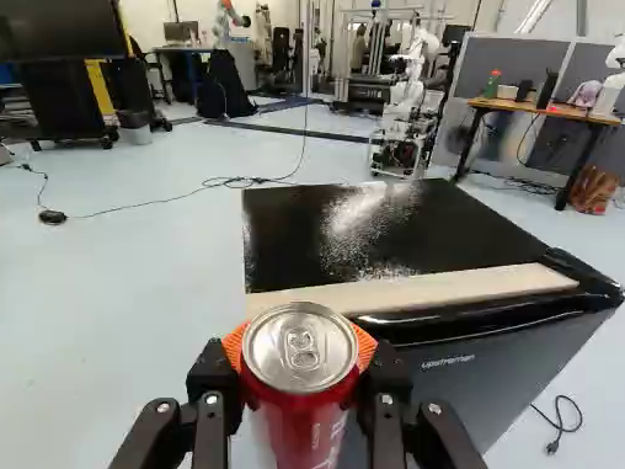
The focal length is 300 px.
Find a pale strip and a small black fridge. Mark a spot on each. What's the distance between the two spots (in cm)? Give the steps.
Pale strip: at (513, 280), depth ≈ 38.7 cm
Small black fridge: at (489, 308), depth ≈ 34.9 cm
Difference across the image ≈ 6.6 cm
Depth difference = 38.7 − 34.9 = 3.8 cm
Straight-line distance = √(difference across the image² + depth difference²) = √(6.6² + 3.8²) = 7.6 cm
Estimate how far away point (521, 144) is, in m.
2.88
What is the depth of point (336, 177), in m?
3.00
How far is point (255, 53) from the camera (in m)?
7.40
